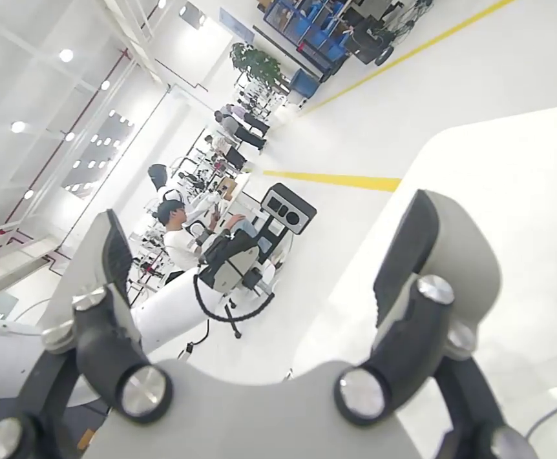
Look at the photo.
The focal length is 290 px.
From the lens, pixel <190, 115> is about 6.75 meters away.
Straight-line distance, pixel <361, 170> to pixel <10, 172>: 7.14 meters.
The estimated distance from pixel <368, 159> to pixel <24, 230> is 8.24 meters.
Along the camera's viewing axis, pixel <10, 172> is 5.56 meters out.
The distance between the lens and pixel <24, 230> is 6.70 meters.
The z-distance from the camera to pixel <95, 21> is 5.31 meters.
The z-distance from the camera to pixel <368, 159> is 2.39 meters.
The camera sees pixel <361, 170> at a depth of 2.40 meters.
